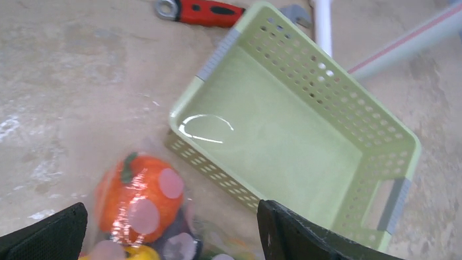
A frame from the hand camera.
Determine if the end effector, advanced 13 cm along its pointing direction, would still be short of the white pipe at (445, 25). yes
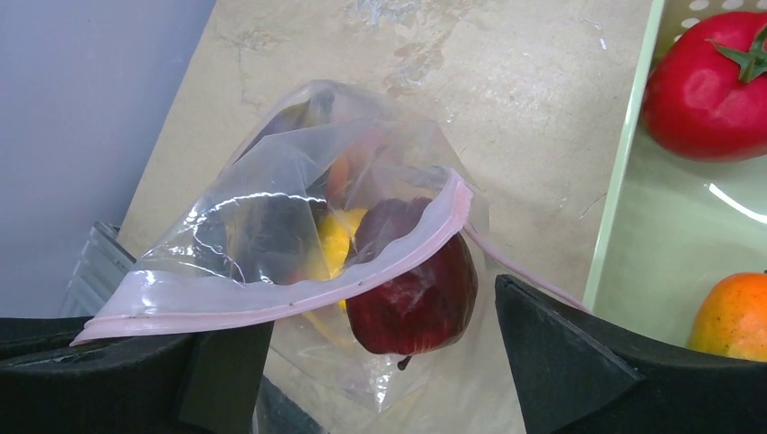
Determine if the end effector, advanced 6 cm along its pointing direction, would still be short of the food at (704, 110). yes
